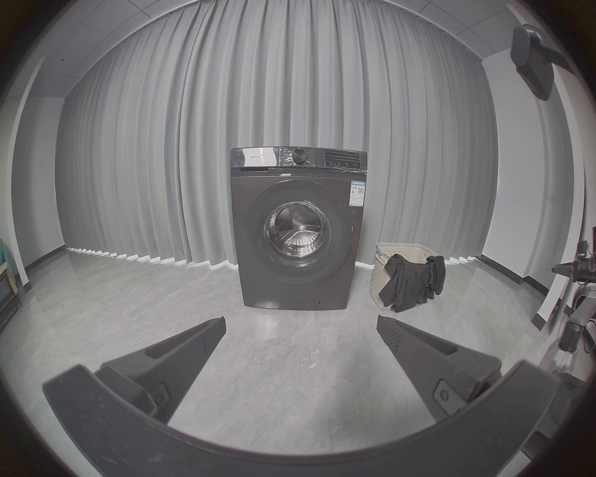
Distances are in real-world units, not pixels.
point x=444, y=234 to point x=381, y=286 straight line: 1159 millimetres
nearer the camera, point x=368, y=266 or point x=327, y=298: point x=327, y=298
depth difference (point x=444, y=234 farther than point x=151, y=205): 189 millimetres
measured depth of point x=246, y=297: 862 millimetres
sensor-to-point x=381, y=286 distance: 879 millimetres
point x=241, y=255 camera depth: 777 millimetres
